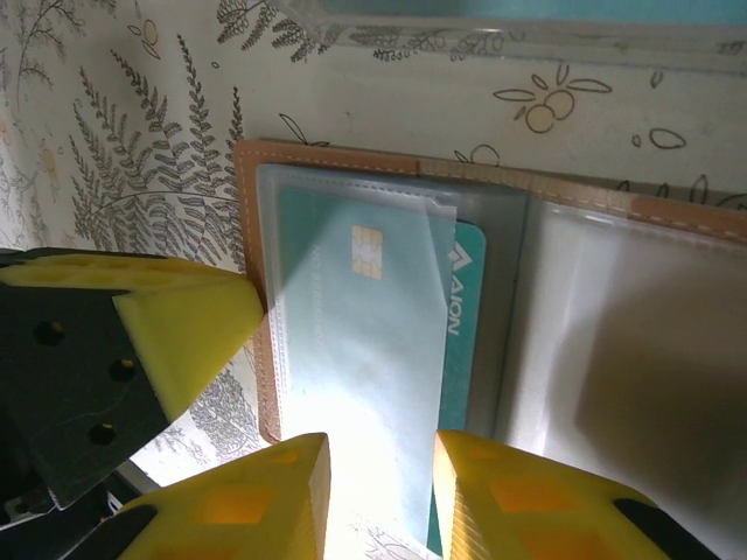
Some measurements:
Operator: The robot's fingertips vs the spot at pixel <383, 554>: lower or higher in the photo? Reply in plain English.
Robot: In the photo, the robot's fingertips appear higher than the spot at pixel <383, 554>.
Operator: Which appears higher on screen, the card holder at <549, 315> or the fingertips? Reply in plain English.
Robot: In the photo, the card holder at <549, 315> appears higher than the fingertips.
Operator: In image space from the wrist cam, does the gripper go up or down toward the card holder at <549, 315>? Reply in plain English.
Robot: Looks like up.
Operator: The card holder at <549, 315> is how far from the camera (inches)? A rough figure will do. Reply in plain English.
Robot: 3 inches, roughly.
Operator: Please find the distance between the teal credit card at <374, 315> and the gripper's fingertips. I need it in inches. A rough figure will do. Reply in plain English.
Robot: 1 inch, roughly.
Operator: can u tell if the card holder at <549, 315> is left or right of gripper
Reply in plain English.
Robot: Right, judging by the image.
